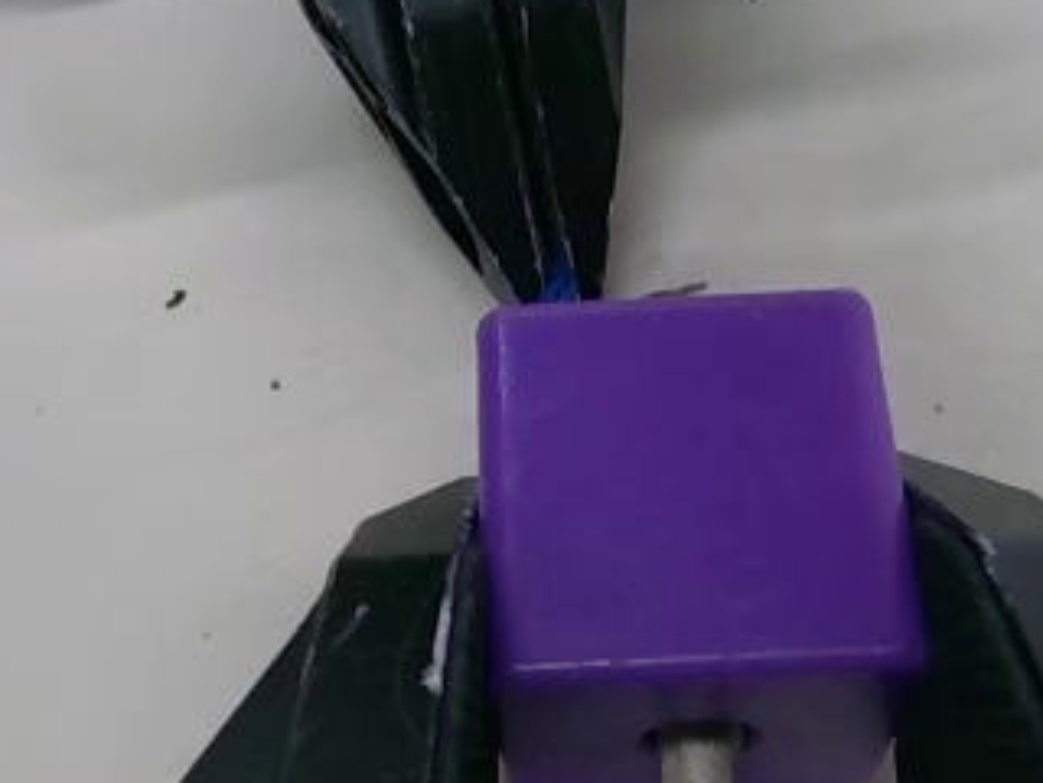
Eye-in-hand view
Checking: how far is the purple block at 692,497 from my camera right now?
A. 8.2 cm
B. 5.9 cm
A

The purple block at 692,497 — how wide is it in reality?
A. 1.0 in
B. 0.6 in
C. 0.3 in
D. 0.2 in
A

